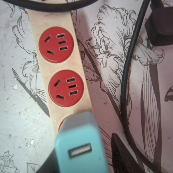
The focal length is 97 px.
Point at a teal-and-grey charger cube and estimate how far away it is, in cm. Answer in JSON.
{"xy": [80, 135], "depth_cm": 5.8}
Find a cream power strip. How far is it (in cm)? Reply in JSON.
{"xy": [49, 18], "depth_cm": 10.6}
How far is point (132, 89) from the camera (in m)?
0.134
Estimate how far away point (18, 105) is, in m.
0.130
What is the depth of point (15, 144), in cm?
12.8
